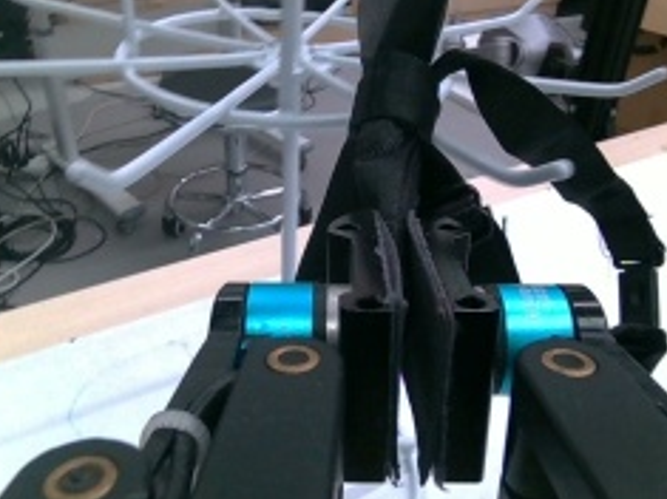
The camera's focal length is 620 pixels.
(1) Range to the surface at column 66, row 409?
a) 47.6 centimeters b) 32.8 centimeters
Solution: b
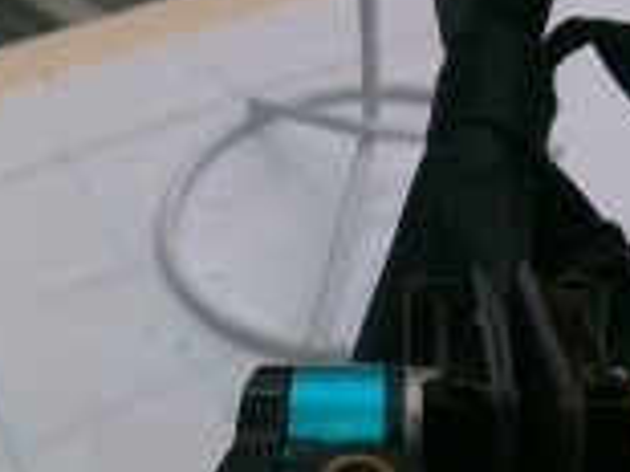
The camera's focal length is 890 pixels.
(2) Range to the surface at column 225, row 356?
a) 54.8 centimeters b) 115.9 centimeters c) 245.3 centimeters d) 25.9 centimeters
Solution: d
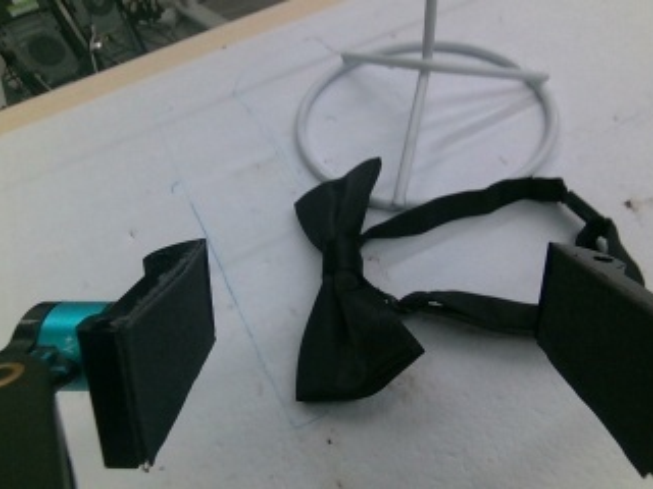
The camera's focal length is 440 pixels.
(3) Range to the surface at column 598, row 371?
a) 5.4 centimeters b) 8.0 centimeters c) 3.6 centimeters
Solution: b
